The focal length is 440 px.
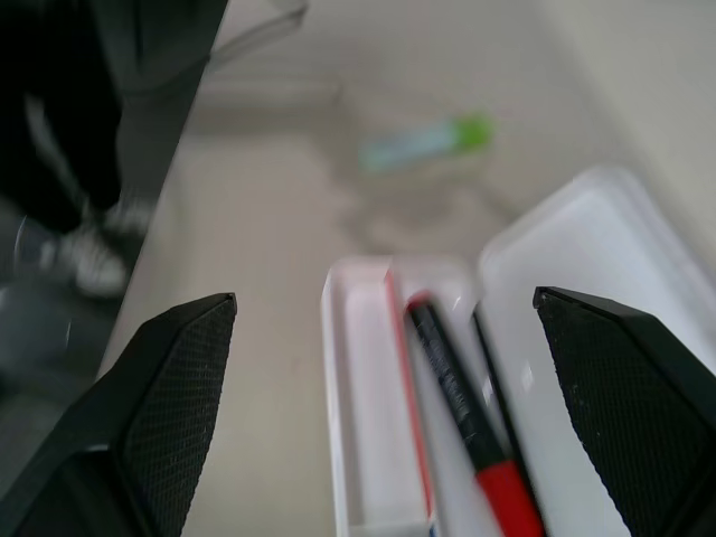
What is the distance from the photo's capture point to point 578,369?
0.278ft

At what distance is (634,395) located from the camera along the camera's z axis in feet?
0.224

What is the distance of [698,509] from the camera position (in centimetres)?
6.1

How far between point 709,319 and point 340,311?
0.574ft

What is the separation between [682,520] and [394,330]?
19.0 centimetres

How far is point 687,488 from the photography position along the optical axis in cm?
5.9

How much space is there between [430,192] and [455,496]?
0.206 metres

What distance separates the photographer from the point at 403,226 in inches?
12.08

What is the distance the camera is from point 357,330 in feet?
0.831

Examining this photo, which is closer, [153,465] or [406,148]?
[153,465]

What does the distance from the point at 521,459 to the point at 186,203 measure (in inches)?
10.23

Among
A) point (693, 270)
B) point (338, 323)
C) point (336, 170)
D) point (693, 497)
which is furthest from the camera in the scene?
point (336, 170)

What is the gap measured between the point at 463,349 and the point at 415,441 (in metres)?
0.059

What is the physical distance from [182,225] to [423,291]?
164mm

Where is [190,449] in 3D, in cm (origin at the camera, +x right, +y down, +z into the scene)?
(-2.7, 3.0, 7.3)

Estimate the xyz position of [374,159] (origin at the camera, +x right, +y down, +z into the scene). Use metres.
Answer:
(0.017, -0.085, 0.347)

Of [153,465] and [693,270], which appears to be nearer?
[153,465]

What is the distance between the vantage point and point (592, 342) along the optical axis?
0.080m

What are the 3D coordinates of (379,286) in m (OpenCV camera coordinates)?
(0.017, 0.012, 0.270)

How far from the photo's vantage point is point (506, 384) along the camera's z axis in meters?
0.236

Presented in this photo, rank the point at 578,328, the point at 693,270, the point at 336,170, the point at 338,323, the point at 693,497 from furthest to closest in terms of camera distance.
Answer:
the point at 336,170, the point at 338,323, the point at 693,270, the point at 578,328, the point at 693,497

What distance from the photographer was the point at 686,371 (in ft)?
0.207
